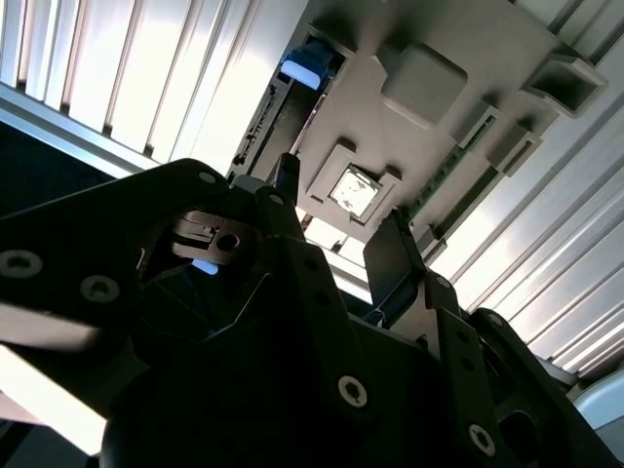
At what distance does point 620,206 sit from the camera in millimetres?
337

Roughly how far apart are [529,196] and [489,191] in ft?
0.13

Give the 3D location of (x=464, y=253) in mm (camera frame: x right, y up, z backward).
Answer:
(150, -21, -376)

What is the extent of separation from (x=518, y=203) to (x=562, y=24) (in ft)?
0.47

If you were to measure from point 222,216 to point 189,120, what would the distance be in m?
0.26

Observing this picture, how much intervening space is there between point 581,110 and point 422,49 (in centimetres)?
16.8

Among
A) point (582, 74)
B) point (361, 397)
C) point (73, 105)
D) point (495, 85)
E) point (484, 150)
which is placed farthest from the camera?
point (73, 105)

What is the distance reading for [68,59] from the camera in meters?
0.32

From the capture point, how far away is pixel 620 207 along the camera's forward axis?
0.34 m

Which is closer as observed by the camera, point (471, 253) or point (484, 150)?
point (484, 150)

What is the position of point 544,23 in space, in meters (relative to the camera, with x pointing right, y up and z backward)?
(0.169, 0.150, -0.275)

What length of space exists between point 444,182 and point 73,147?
0.33 m

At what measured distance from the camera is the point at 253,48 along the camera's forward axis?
30.2cm

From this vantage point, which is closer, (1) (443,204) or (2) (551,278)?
(1) (443,204)

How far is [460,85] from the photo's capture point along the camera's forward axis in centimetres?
16.8

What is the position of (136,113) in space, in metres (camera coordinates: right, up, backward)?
(-0.154, 0.104, -0.337)

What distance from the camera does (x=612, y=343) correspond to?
0.41m

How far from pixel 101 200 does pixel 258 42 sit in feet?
0.85

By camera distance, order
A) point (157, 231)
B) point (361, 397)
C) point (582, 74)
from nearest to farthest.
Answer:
point (361, 397) < point (157, 231) < point (582, 74)

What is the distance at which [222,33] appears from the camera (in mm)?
298

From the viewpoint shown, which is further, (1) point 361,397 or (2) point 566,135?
(2) point 566,135

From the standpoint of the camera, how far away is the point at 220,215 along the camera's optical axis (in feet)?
0.34

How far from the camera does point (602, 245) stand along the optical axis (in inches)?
14.02
